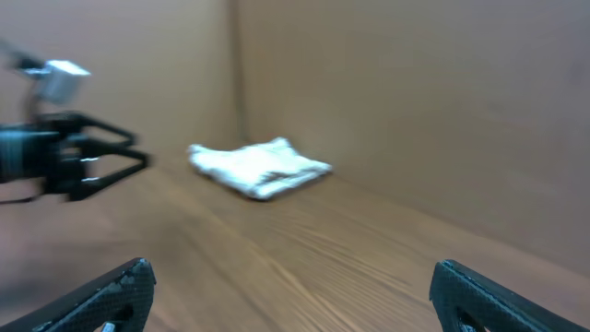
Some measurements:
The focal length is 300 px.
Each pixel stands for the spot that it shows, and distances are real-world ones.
Going straight from the point at (215,37) to the point at (369,176) covers 685 mm.
In this photo, of the point at (369,176) and the point at (215,37), the one closer to the camera is the point at (369,176).
The camera is separated from the point at (537,32) by 456 mm.
